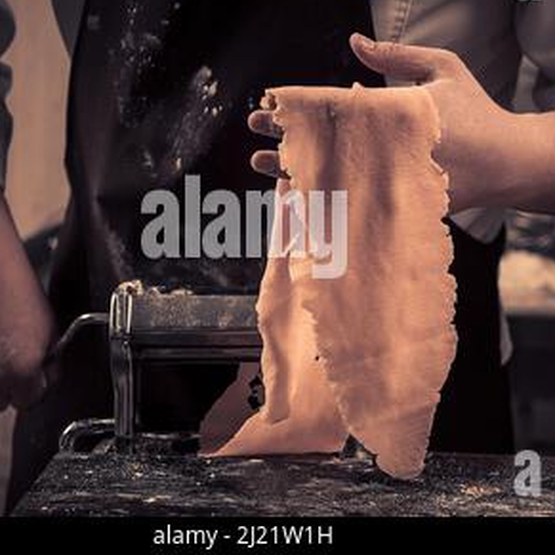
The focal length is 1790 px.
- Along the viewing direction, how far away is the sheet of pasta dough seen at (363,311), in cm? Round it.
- Roughly 126 centimetres.
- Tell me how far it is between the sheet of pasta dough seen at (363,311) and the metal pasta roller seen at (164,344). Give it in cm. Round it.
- Roughly 16 centimetres.
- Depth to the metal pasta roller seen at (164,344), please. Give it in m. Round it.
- Roughly 1.33 metres.
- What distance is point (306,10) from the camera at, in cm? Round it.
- Roughly 150 centimetres.
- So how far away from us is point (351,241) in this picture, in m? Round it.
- Roughly 1.26 metres.
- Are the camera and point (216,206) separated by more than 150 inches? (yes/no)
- No.
